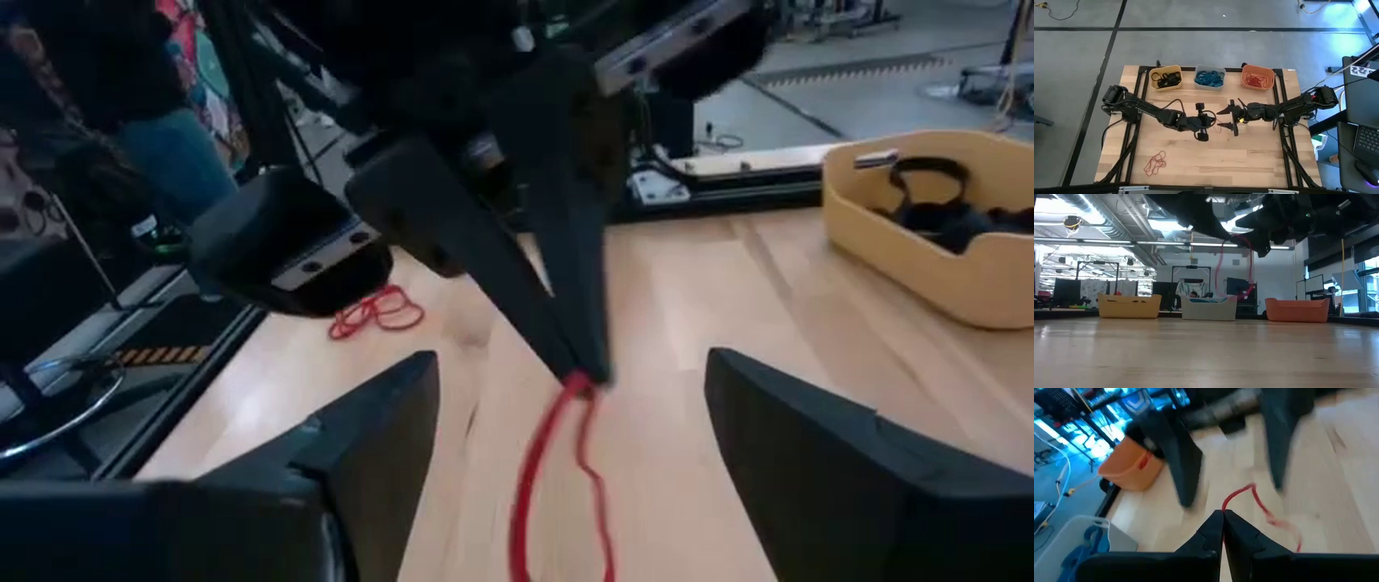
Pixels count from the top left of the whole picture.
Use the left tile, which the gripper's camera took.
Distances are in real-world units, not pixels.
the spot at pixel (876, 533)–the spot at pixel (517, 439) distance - 0.286 m.
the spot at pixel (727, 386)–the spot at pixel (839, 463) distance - 0.029 m.
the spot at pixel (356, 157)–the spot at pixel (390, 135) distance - 0.012 m.
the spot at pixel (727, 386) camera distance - 0.095 m.
